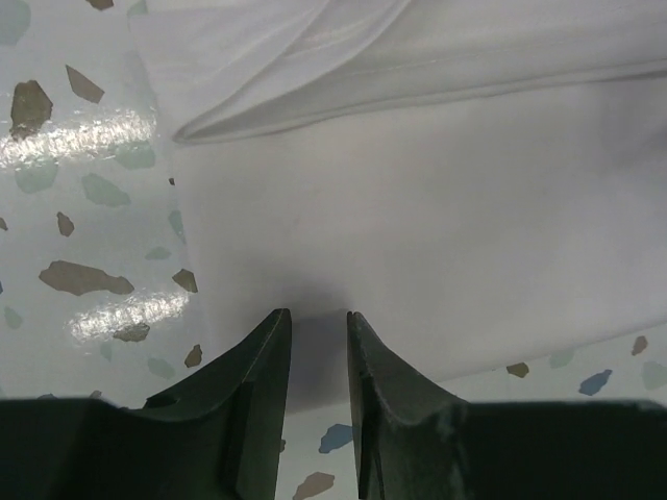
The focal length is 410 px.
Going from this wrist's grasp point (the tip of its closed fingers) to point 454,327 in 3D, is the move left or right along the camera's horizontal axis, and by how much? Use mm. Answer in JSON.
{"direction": "right", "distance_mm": 58}

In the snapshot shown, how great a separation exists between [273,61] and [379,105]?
0.133 ft

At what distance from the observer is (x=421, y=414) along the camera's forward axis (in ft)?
0.21

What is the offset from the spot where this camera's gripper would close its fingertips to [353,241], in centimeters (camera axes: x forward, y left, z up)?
(1.1, -1.3, 2.9)

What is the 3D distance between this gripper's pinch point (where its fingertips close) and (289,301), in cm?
1.9

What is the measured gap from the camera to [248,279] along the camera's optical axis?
6.20 inches

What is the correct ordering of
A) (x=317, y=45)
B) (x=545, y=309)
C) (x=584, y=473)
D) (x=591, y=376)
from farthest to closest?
1. (x=591, y=376)
2. (x=545, y=309)
3. (x=317, y=45)
4. (x=584, y=473)

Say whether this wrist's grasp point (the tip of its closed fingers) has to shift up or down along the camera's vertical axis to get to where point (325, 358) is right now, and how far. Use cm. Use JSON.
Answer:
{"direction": "down", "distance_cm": 2.0}

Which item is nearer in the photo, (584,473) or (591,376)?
(584,473)

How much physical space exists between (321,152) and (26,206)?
0.345 ft

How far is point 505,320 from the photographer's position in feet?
0.59

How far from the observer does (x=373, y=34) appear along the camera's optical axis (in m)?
0.13

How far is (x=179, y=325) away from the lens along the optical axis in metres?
0.16

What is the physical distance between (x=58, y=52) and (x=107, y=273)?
0.08m

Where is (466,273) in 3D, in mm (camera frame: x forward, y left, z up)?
(171, -53, -8)

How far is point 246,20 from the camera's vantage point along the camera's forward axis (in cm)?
13.0

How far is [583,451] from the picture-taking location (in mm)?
31

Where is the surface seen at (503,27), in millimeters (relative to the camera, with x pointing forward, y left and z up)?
(138, -56, 78)

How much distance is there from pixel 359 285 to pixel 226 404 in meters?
0.10

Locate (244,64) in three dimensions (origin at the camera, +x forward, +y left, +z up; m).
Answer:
(0.131, 0.031, 0.061)

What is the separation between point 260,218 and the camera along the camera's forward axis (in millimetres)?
152

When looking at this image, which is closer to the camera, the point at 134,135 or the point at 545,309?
the point at 134,135

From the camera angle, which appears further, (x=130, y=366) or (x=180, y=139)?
(x=130, y=366)

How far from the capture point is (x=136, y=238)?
14.9 cm

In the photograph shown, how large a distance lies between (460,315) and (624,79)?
0.380ft

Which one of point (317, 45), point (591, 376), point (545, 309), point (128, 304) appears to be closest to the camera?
point (317, 45)

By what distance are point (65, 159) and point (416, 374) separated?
0.14 metres
